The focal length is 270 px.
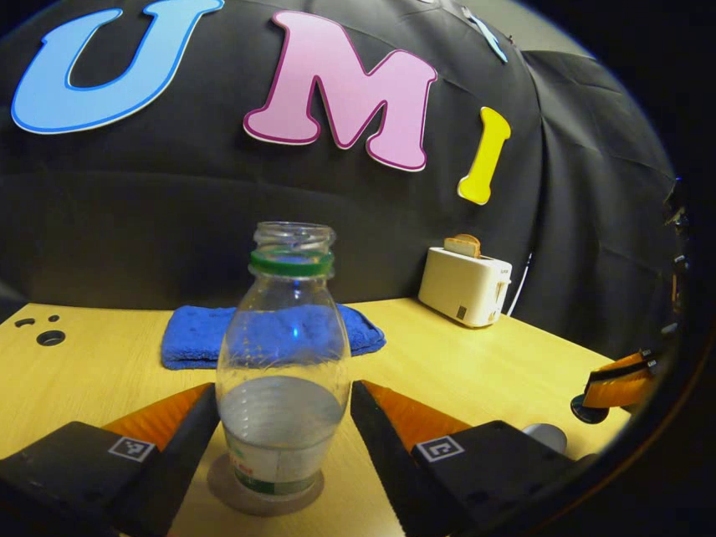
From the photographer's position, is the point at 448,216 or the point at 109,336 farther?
the point at 448,216

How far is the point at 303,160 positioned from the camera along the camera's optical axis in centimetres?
36.5

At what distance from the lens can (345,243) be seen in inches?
18.98

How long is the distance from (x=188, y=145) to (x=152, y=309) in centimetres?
30.4

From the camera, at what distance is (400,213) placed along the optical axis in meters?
0.521

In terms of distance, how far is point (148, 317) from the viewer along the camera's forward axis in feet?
1.053

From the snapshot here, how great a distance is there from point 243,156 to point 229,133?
0.044 meters

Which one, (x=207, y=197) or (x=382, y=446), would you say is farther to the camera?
(x=207, y=197)

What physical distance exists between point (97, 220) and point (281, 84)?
0.346 metres

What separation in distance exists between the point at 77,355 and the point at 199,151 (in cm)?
35.1

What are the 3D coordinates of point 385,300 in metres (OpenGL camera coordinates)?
(0.067, -0.086, -0.633)

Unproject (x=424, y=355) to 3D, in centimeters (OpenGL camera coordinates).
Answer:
(11.2, -15.3, -39.7)

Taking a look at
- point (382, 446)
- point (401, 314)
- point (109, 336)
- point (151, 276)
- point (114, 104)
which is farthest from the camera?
point (401, 314)

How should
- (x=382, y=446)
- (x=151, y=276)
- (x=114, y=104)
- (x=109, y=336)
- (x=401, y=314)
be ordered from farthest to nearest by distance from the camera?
(x=401, y=314)
(x=151, y=276)
(x=109, y=336)
(x=114, y=104)
(x=382, y=446)

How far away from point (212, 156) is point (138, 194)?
0.120 meters

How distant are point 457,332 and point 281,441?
0.492m

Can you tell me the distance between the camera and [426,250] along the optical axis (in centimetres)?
62.5

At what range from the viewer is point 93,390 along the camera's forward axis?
143 millimetres

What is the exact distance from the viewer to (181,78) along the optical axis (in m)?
0.208

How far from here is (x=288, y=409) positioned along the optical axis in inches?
3.63

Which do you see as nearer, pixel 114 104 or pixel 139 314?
pixel 114 104

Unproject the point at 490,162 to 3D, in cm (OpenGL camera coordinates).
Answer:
(38.4, 31.2, -62.0)

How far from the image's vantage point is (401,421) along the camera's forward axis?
0.339 feet
